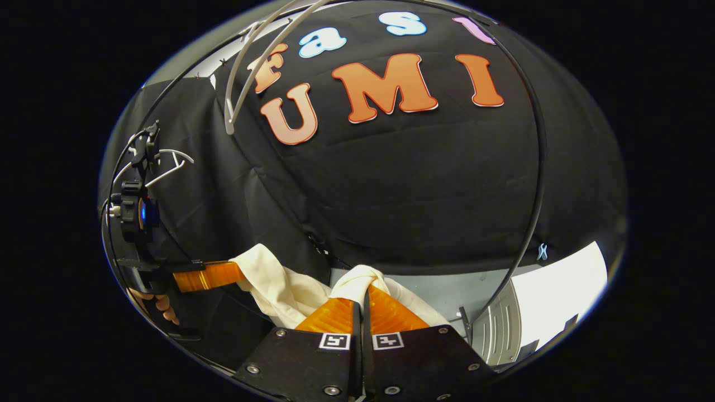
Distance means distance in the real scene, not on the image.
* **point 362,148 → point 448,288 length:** 117.4 centimetres
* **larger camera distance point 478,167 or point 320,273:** point 320,273
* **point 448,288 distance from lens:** 103.5 centimetres
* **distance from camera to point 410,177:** 74.0 centimetres
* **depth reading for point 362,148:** 71.6 centimetres
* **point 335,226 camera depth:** 104.2 centimetres
